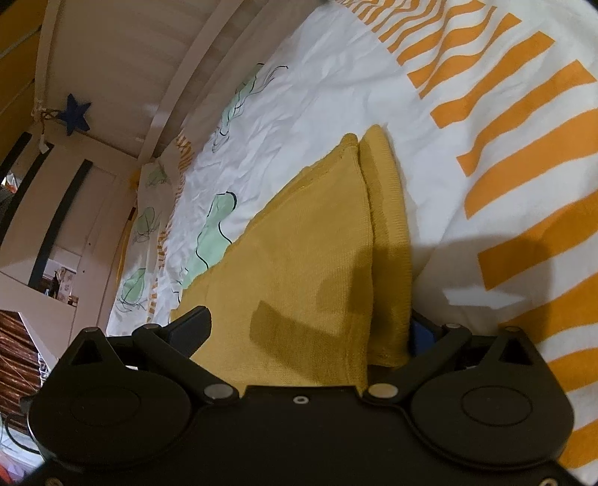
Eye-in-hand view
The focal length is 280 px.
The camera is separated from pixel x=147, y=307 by seventy-two centimetres.
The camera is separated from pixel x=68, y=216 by ninety-seven centimetres.
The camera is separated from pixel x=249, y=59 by seventy centimetres.
